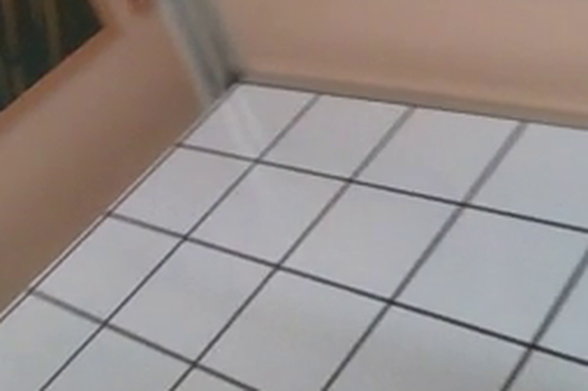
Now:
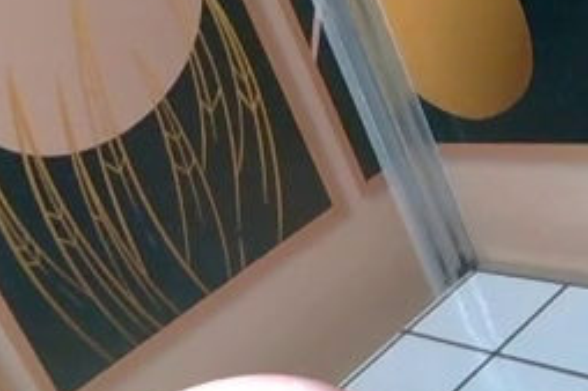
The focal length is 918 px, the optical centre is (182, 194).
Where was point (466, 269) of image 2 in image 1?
[232, 81]
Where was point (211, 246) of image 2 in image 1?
out of view
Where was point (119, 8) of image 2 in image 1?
out of view
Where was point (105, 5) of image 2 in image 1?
out of view
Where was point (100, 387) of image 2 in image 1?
out of view
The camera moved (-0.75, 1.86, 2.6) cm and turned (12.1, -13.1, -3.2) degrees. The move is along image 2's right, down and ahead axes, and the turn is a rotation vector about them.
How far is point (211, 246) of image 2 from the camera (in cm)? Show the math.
Match in image 1: out of view, so can't triangulate
Depth ~ 79.6 cm
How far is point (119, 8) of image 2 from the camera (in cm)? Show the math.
Match in image 1: out of view, so can't triangulate
Depth ~ 74.5 cm
